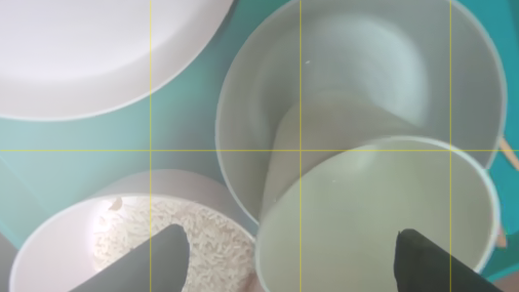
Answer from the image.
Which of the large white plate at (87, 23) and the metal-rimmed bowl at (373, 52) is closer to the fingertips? The metal-rimmed bowl is closer.
